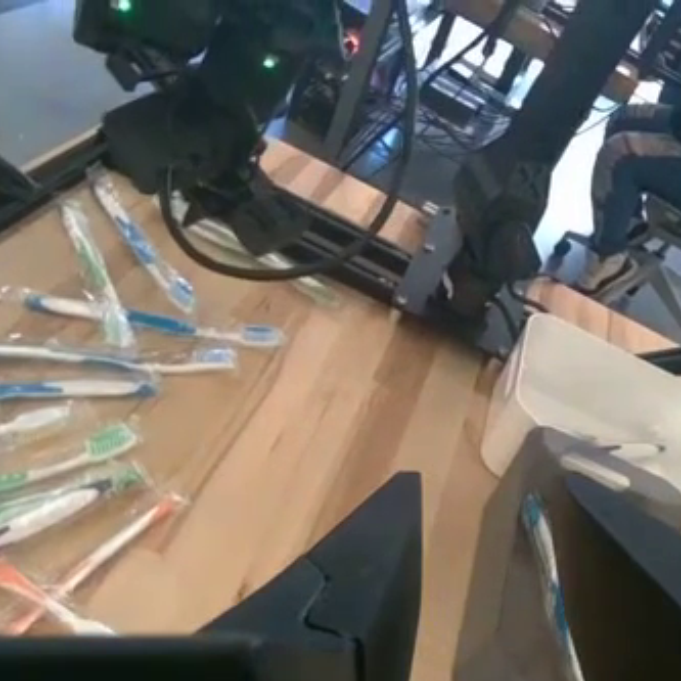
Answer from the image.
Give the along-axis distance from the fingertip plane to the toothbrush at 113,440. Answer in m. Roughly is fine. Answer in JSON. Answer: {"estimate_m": 0.29}
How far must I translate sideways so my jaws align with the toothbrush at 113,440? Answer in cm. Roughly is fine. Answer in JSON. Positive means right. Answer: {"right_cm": -22}
